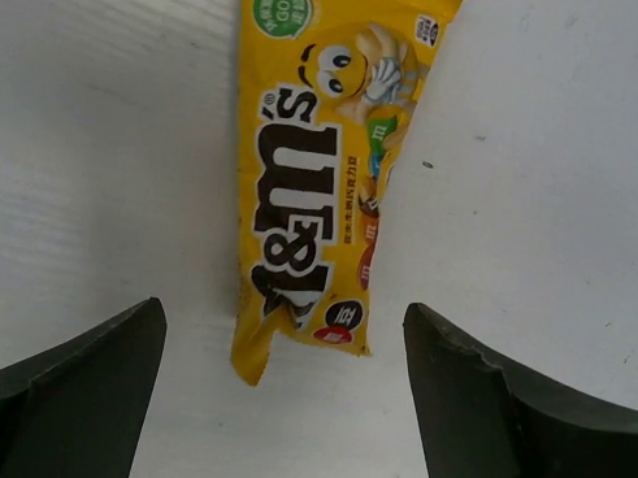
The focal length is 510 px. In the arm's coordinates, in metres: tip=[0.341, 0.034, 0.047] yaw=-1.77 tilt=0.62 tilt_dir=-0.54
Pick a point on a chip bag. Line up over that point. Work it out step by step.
Chip bag: pixel (346, 17)
Going straight down, the gripper lands at: (282, 313)
Error right in the picture ≈ 0.021 m
Error up in the picture ≈ 0.083 m
Picture right, in the arm's axes = (cos(yaw), sin(yaw)) = (cos(-1.77), sin(-1.77)) = (-0.198, -0.980)
Picture up, in the arm's axes = (-sin(yaw), cos(yaw)) = (0.980, -0.198)
Move = error right · picture right + error up · picture up = 0.021 · (-0.198, -0.980) + 0.083 · (0.980, -0.198) = (0.077, -0.037) m
New position = tip + move = (0.341, 0.034) + (0.077, -0.037) = (0.418, -0.003) m
Length of the move = √(0.077² + (-0.037)²) = 0.085 m
Lined up before moving (within 0.02 m)? 0.085 ≥ 0.02, so no
